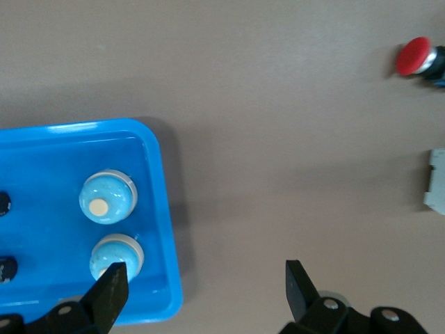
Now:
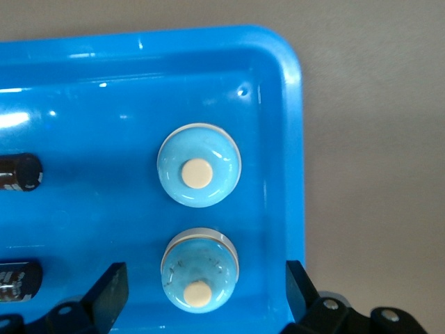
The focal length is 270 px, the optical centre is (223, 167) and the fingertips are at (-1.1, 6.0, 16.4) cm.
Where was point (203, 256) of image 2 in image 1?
[111, 253]
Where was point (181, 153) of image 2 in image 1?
[90, 194]
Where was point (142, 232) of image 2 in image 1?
[79, 238]
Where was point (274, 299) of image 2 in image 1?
[167, 277]
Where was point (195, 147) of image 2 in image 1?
[97, 190]
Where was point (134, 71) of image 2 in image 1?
[58, 141]
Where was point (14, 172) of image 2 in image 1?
out of view
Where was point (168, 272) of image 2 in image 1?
[92, 263]
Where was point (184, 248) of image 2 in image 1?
[101, 248]
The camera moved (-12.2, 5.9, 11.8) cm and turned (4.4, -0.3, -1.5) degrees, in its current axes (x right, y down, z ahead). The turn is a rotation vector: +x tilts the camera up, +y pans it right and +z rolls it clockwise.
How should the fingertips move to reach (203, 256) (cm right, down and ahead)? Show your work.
In image 1: (111, 253)
Lens distortion: small
Corrected for the turn = (111, 253) rotated by (-4.4, 0.3, 1.5) degrees = (107, 273)
Disparity in x = 107 − 203 = -96 px
Pixels from centre = 107 − 223 = -116 px
Depth = (focal length × move right − pixels from centre × move ahead) / disparity = (270 × (-12.2) − (-116) × 11.8) / (-96) = (-3294 − (-1368.8)) / (-96) = -1925.2 / (-96) = 20.1 cm
Right of the camera = (x − centre x) × depth / focal length = (203 − 223) × 20.1 / 270 = -1.5 cm
Down from the camera = (y − centre y) × depth / focal length = (256 − 167) × 20.1 / 270 = 6.6 cm
From the fingertips = (right, down, depth) − fingertips = (-1.5, 6.6, 20.1) − (-1.1, 6.0, 16.4) = (-0.4, 0.6, 3.7) cm
If I closed now, would that point be between the fingertips? no
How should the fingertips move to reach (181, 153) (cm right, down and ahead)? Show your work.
In image 1: (90, 194)
Lens distortion: small
Corrected for the turn = (90, 194) rotated by (-4.4, 0.3, 1.5) degrees = (89, 212)
Disparity in x = 89 − 181 = -92 px
Pixels from centre = 89 − 223 = -134 px
Depth = (focal length × move right − pixels from centre × move ahead) / disparity = (270 × (-12.2) − (-134) × 11.8) / (-92) = (-3294 − (-1581.2)) / (-92) = -1712.8 / (-92) = 18.6 cm
Right of the camera = (x − centre x) × depth / focal length = (181 − 223) × 18.6 / 270 = -2.9 cm
Down from the camera = (y − centre y) × depth / focal length = (153 − 167) × 18.6 / 270 = -1.0 cm
From the fingertips = (right, down, depth) − fingertips = (-2.9, -1.0, 18.6) − (-1.1, 6.0, 16.4) = (-1.8, -7.0, 2.2) cm
If I closed now, would that point be between the fingertips? no
